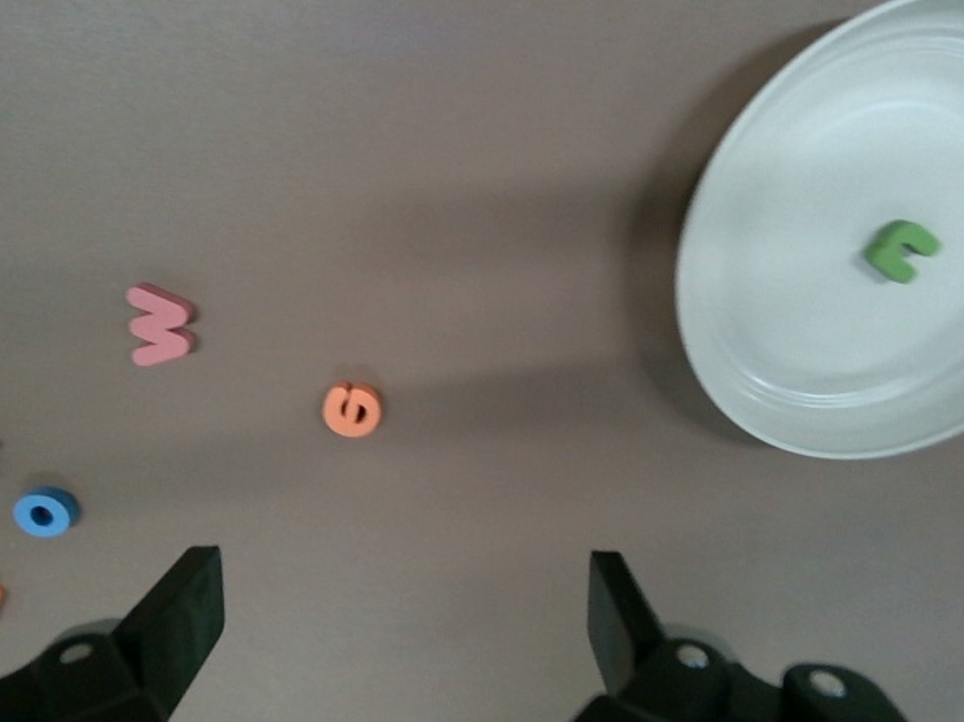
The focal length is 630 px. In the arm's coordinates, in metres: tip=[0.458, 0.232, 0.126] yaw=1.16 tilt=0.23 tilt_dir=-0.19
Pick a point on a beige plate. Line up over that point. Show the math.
Beige plate: at (771, 337)
Where the gripper would land: (410, 370)
Gap right in the image ~ 0.168 m
Gap up in the image ~ 0.012 m
Image right, in the arm's axes = (cos(yaw), sin(yaw)) = (cos(1.16), sin(1.16)) = (0.399, 0.917)
Image up, in the arm's axes = (-sin(yaw), cos(yaw)) = (-0.917, 0.399)
Move = gap right * image right + gap up * image up = 0.168 * (0.399, 0.917) + 0.012 * (-0.917, 0.399) = (0.056, 0.159) m
Goal = tip + move = (0.458, 0.232) + (0.056, 0.159) = (0.514, 0.391) m
Distance to move = sqrt(0.056**2 + 0.159**2) = 0.169 m
Lined up before moving (within 0.02 m)? 0.169 >= 0.02, so no
